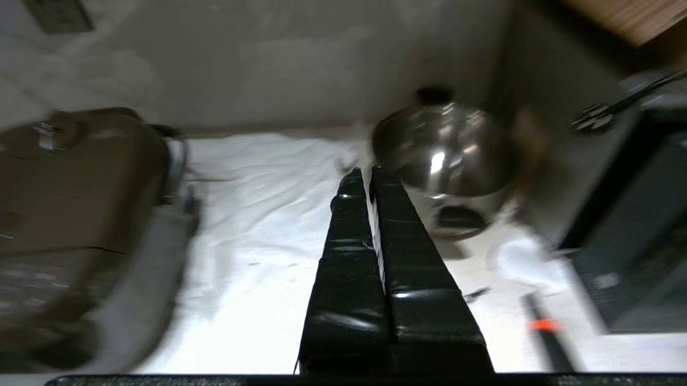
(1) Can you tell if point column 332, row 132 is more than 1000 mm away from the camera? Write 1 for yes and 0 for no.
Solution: 0
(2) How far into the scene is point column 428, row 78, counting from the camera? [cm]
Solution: Approximately 70.6 cm
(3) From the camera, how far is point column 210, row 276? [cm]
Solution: Approximately 52.3 cm
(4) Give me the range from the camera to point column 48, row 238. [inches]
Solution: Approximately 14.0 in
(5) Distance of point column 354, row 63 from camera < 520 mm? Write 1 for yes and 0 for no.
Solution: 0
